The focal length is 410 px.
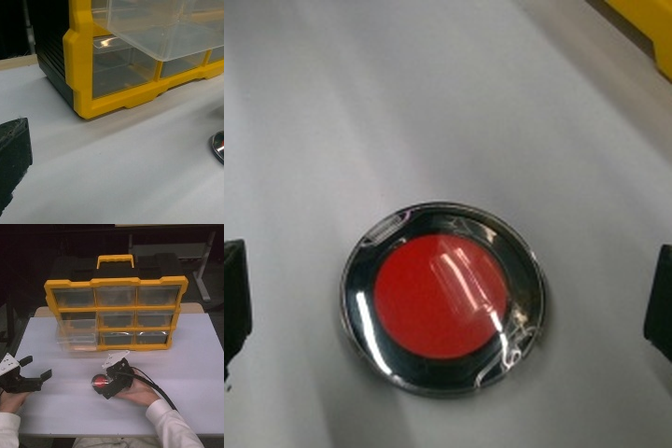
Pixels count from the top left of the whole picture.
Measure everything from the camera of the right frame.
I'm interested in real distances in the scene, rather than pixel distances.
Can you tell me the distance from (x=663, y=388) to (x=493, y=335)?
0.162 ft

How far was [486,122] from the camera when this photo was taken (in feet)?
0.556

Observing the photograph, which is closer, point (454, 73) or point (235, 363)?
point (235, 363)

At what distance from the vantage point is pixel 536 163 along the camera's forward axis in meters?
0.159

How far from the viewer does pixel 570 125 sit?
170 mm

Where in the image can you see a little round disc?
(441, 297)

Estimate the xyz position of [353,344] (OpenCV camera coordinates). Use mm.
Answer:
(-28, 35, 116)

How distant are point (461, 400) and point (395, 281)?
0.039 m

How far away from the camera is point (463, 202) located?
149 millimetres

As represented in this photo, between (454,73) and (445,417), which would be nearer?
(445,417)

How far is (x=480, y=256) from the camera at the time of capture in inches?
5.14

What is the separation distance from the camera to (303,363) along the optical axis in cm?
11.7

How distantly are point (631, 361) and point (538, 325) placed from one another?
0.029 meters

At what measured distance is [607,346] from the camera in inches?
4.93

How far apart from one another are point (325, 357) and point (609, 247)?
9.9 centimetres

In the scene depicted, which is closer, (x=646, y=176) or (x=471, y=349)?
(x=471, y=349)

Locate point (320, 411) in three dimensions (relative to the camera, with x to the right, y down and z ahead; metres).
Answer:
(-0.036, 0.053, 0.111)

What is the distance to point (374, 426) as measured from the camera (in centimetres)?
11.0
